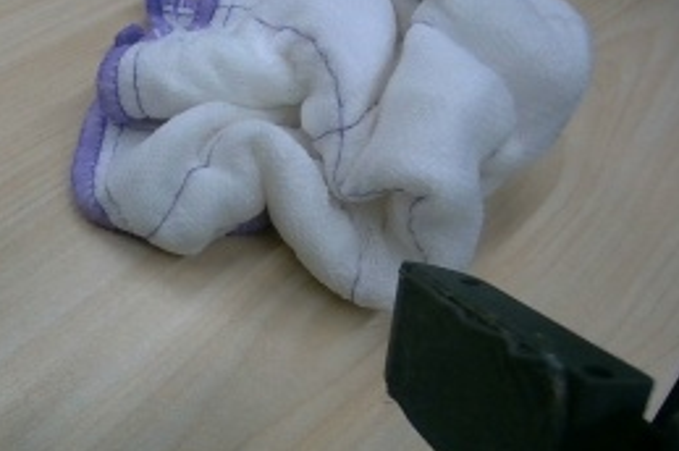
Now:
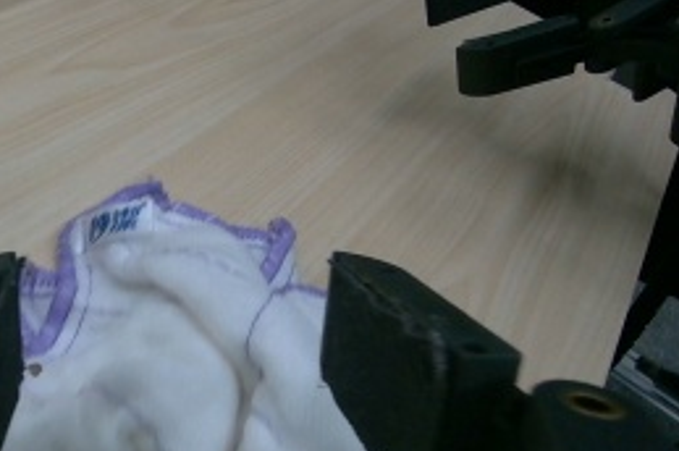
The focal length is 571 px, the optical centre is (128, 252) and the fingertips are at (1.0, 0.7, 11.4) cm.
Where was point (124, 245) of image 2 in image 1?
out of view
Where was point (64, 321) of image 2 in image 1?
[210, 20]
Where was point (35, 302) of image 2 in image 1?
[179, 20]
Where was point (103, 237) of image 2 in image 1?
out of view
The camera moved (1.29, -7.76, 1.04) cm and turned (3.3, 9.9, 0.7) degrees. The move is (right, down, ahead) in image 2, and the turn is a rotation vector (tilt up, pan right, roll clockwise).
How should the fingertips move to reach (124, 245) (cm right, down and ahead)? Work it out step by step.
Match in image 1: out of view, so can't triangulate
Depth ≈ 18.6 cm
Right of the camera = (x - centre x) × depth / focal length = (124 - 128) × 18.6 / 571 = -0.1 cm
Down from the camera = (y - centre y) × depth / focal length = (245 - 252) × 18.6 / 571 = -0.2 cm
Offset = (right, down, depth) - fingertips = (-0.1, -0.2, 18.6) - (1.0, 0.7, 11.4) = (-1.1, -0.9, 7.2) cm
Between the fingers? no
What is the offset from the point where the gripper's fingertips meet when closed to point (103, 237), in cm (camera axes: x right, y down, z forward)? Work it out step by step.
Match in image 1: out of view, so can't triangulate
Depth ≈ 19.2 cm
Right of the camera = (x - centre x) × depth / focal length = (103 - 128) × 19.2 / 571 = -0.8 cm
Down from the camera = (y - centre y) × depth / focal length = (237 - 252) × 19.2 / 571 = -0.5 cm
Offset = (right, down, depth) - fingertips = (-0.8, -0.5, 19.2) - (1.0, 0.7, 11.4) = (-1.8, -1.2, 7.8) cm
Between the fingers? no
